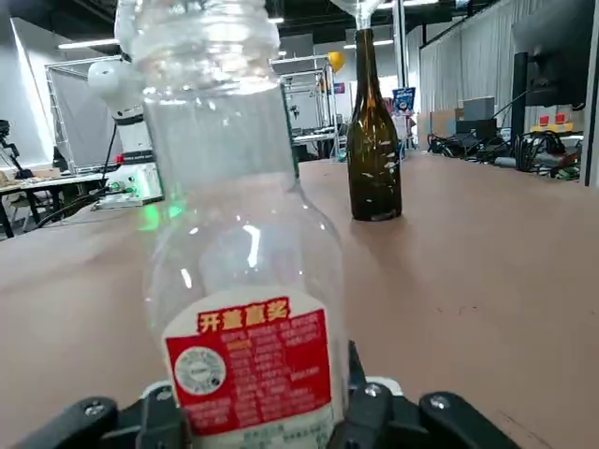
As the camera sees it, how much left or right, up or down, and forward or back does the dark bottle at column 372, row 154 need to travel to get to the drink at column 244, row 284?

0.127m left, 0.126m down and 0.474m back

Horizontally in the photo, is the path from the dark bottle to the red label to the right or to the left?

left

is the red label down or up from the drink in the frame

down

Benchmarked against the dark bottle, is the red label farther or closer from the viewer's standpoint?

closer

